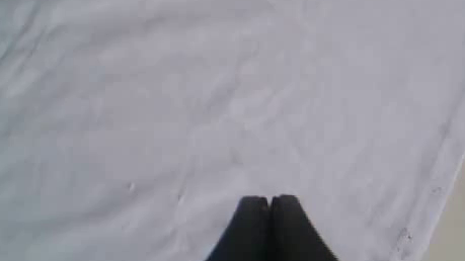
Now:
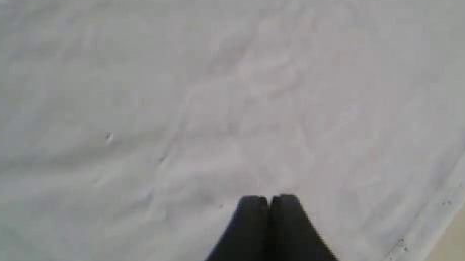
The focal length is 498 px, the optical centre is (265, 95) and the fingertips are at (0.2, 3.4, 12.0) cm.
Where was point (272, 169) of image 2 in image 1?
[276, 187]
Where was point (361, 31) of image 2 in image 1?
[327, 57]
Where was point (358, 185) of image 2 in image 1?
[355, 187]
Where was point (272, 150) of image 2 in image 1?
[273, 171]
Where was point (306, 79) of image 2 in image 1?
[290, 105]
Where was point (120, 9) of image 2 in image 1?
[121, 80]
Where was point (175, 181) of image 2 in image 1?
[194, 213]
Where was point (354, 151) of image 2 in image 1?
[345, 158]
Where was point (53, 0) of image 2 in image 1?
[64, 83]
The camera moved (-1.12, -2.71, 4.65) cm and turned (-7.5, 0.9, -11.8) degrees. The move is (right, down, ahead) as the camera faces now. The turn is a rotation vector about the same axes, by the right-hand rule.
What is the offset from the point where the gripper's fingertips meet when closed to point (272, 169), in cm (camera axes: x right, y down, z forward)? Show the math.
Same point in image 1: (276, 187)
Lens distortion: small
With the camera's turn undone = (276, 187) rotated by (7.5, -0.9, 11.8) degrees = (256, 121)
Disparity in y = 121 - 169 = -48 px
Pixels from centre = 121 - 95 = 26 px
Depth = (focal length * move down - pixels from centre * move ahead) / disparity = (498 * (-2.71) - 26 * 4.65) / (-48) = (-1349.58 - 120.9) / (-48) = -1470.48 / (-48) = 30.6 cm
Right of the camera = (x - centre x) * depth / focal length = (272 - 265) * 30.6 / 498 = 0.4 cm
Down from the camera = (y - centre y) * depth / focal length = (169 - 95) * 30.6 / 498 = 4.5 cm
Offset = (right, down, depth) - fingertips = (0.4, 4.5, 30.6) - (0.2, 3.4, 12.0) = (0.2, 1.1, 18.6) cm
Between the fingers? no
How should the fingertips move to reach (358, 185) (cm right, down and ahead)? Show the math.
Same point in image 1: (355, 187)
Lens distortion: small
With the camera's turn undone = (355, 187) rotated by (7.5, -0.9, 11.8) degrees = (332, 136)
Disparity in y = 136 - 185 = -49 px
Pixels from centre = 136 - 95 = 41 px
Depth = (focal length * move down - pixels from centre * move ahead) / disparity = (498 * (-2.71) - 41 * 4.65) / (-49) = (-1349.58 - 190.65) / (-49) = -1540.23 / (-49) = 31.4 cm
Right of the camera = (x - centre x) * depth / focal length = (358 - 265) * 31.4 / 498 = 5.9 cm
Down from the camera = (y - centre y) * depth / focal length = (185 - 95) * 31.4 / 498 = 5.7 cm
Offset = (right, down, depth) - fingertips = (5.9, 5.7, 31.4) - (0.2, 3.4, 12.0) = (5.7, 2.3, 19.4) cm
Between the fingers? no
